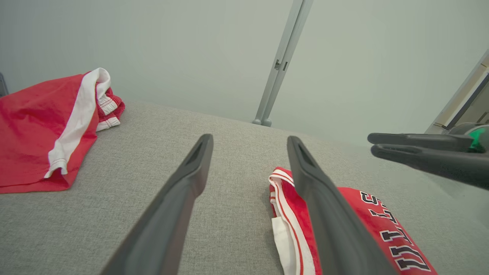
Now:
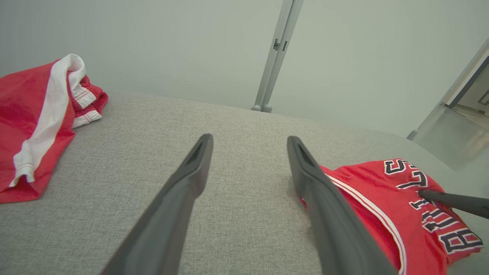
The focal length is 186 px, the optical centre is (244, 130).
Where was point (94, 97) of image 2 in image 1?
[116, 106]
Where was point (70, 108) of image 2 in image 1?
[96, 114]
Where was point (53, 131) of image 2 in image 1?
[80, 133]
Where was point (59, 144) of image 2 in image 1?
[84, 144]
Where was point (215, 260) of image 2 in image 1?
[217, 249]
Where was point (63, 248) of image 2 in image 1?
[89, 231]
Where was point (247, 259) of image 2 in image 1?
[244, 249]
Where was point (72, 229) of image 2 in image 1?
[97, 216]
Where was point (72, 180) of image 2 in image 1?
[96, 175]
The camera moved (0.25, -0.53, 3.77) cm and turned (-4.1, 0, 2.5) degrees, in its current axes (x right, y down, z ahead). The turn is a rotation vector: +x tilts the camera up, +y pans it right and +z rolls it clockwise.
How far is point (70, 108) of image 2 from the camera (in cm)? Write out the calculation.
In image 1: (96, 114)
Lens distortion: too large to triangulate
Estimated depth ≈ 23.1 cm
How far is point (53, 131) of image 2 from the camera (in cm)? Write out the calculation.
In image 1: (80, 133)
Lens distortion: too large to triangulate
Estimated depth ≈ 22.0 cm
